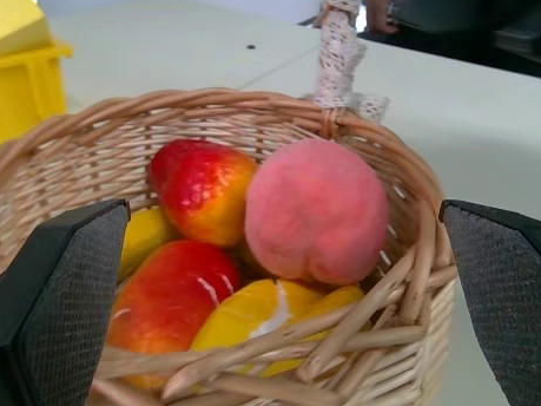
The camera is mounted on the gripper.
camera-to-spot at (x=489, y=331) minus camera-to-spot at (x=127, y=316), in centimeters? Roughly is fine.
-11
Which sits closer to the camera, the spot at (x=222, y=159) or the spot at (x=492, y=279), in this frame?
spot at (x=492, y=279)
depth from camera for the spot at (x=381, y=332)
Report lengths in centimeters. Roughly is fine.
13
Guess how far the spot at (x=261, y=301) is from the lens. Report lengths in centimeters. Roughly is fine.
20
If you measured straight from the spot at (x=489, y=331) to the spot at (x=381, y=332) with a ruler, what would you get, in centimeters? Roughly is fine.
4
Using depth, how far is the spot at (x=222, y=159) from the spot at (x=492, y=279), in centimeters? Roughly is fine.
18
